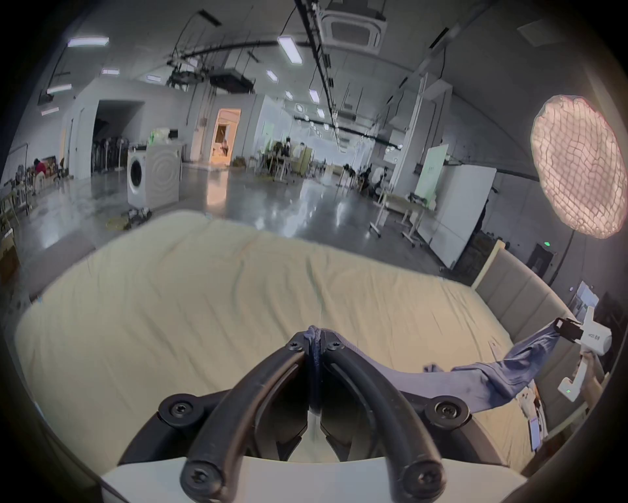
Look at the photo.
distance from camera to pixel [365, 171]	669.1 cm
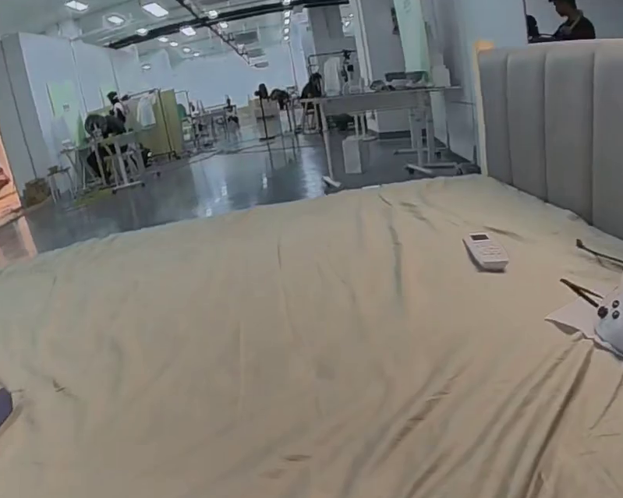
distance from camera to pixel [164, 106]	700.6 cm
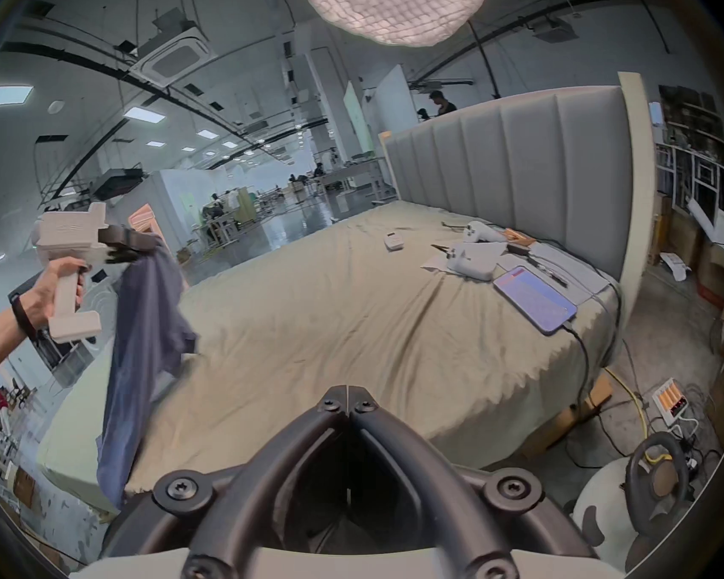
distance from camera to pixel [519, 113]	36.7 cm
